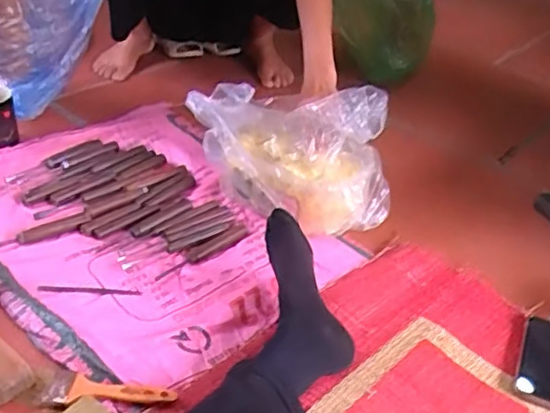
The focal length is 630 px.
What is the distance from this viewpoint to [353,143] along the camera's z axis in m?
0.976

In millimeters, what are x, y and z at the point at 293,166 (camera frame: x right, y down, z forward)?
(28, -60, 944)

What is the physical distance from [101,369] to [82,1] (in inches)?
26.54

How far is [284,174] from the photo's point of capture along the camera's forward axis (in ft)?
3.058

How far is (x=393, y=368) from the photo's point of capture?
76.6 centimetres

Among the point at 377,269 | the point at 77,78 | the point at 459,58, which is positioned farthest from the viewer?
the point at 459,58

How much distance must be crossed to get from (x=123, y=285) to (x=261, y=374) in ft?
0.905

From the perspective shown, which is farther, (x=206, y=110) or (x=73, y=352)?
(x=206, y=110)

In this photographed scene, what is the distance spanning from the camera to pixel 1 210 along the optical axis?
0.962 meters

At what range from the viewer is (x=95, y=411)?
2.246 feet

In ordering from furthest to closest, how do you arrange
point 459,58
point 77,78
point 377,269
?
point 459,58, point 77,78, point 377,269

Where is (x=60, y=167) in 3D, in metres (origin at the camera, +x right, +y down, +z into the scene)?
(-0.358, -0.064, 1.060)

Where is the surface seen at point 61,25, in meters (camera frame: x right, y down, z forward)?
(-0.374, -0.317, 1.119)

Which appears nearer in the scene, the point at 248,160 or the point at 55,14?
the point at 248,160

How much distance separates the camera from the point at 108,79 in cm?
135.7

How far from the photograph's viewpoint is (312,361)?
740 mm

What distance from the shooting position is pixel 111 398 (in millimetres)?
699

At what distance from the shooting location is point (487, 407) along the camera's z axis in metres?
0.745

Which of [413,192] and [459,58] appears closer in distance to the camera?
[413,192]

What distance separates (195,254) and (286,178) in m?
0.175

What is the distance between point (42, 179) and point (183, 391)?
49.1 centimetres

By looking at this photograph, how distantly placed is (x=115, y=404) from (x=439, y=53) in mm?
1356

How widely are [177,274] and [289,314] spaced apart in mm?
201
